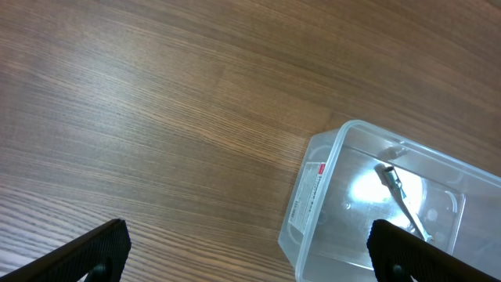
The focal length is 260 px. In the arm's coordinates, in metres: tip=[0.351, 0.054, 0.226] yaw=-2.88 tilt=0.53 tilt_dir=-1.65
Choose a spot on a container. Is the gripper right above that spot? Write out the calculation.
Container: at (341, 199)
Going straight down, the gripper lands at: (214, 175)
Offset right in the picture ≈ 0.183 m
Offset up in the picture ≈ -0.037 m
Picture right, in the arm's axes = (cos(yaw), sin(yaw)) = (cos(-2.88), sin(-2.88)) = (-0.966, -0.259)
Picture up, in the arm's axes = (-sin(yaw), cos(yaw)) = (0.259, -0.966)
Move = offset right * picture right + offset up * picture up = 0.183 * (-0.966, -0.259) + (-0.037) * (0.259, -0.966) = (-0.186, -0.012) m
New position = tip + move = (0.351, 0.054) + (-0.186, -0.012) = (0.165, 0.042) m
Length of the move = sqrt((-0.186)^2 + (-0.012)^2) = 0.186 m
Lined up (within 0.02 m)? 0.186 >= 0.02, so no
